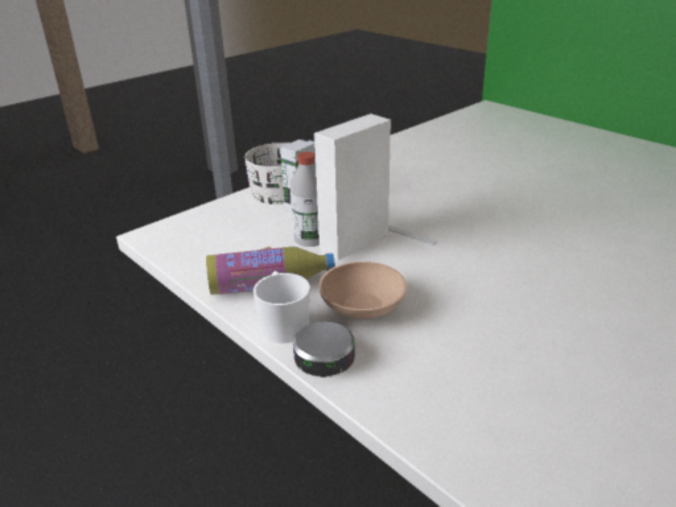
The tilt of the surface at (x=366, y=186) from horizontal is 90°.
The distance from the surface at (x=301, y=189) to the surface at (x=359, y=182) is 0.10 m.
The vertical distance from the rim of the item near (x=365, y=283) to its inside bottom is 0.04 m.
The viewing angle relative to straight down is 59°.
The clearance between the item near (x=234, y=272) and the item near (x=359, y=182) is 0.04 m.
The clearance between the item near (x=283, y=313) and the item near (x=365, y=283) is 0.02 m.
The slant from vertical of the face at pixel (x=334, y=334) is 90°.
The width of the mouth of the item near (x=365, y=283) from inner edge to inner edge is 0.13 m.
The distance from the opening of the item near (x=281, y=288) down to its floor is 0.07 m.
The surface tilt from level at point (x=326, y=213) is 90°.
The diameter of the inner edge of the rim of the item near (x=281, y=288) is 0.08 m.
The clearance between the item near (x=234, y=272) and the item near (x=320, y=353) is 0.13 m.
